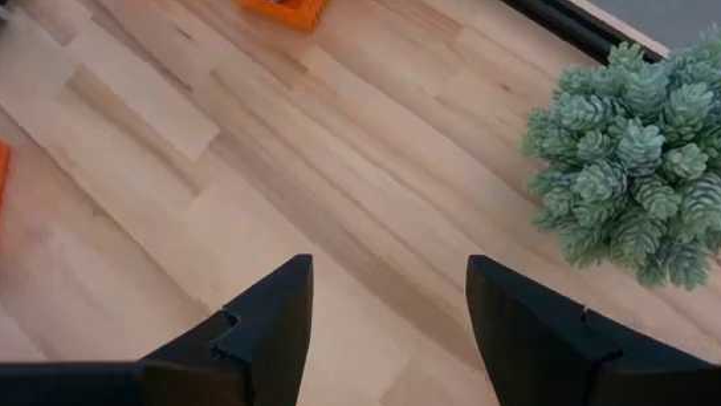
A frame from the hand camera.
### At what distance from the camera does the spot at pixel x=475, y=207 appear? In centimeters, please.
36.5 cm

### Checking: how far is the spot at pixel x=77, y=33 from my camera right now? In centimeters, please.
45.1 cm

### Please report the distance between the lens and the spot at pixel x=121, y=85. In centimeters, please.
43.3 cm

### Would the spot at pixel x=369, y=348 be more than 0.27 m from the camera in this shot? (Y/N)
Y

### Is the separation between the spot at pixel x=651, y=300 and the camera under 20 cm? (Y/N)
N

